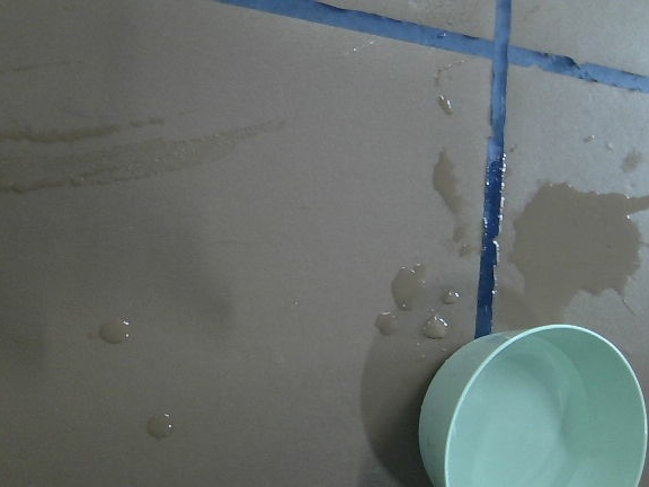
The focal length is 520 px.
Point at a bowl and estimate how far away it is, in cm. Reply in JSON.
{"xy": [534, 428], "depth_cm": 28.6}
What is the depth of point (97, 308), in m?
0.224
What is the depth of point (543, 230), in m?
0.296
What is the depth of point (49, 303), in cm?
21.8
